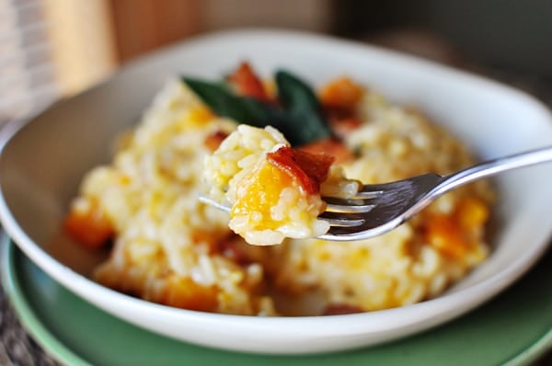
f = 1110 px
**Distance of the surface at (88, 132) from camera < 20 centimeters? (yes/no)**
No.

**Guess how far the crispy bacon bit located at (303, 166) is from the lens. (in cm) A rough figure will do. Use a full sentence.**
The crispy bacon bit located at (303, 166) appears at a camera distance of 29 centimeters.

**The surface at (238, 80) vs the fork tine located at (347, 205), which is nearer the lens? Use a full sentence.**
Comparing the surface at (238, 80) with the fork tine located at (347, 205), the nearer to the camera is the fork tine located at (347, 205).

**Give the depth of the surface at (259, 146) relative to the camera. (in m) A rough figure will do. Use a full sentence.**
The surface at (259, 146) has a depth from the camera of 0.29 meters.

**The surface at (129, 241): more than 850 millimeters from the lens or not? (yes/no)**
No.

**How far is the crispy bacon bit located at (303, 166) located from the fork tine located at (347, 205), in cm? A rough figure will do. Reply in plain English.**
Straight-line distance, the crispy bacon bit located at (303, 166) to the fork tine located at (347, 205): 2 centimeters.

